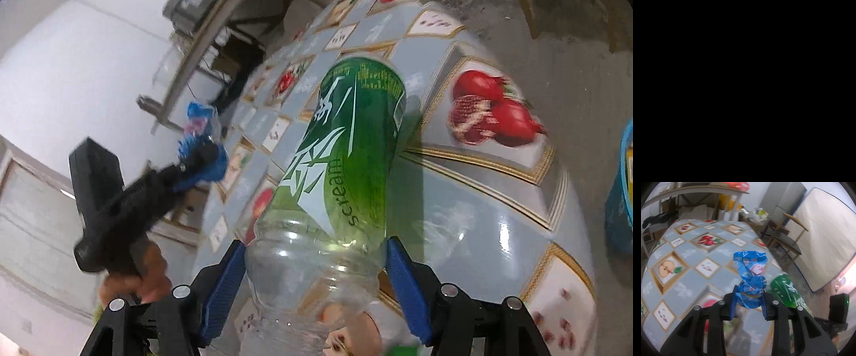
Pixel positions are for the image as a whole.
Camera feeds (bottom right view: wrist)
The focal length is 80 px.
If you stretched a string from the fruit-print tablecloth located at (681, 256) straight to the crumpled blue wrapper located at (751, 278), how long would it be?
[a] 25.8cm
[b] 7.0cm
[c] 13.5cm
[a]
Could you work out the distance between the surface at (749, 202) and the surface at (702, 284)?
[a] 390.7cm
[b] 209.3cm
[b]
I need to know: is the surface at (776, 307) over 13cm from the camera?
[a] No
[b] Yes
[a]
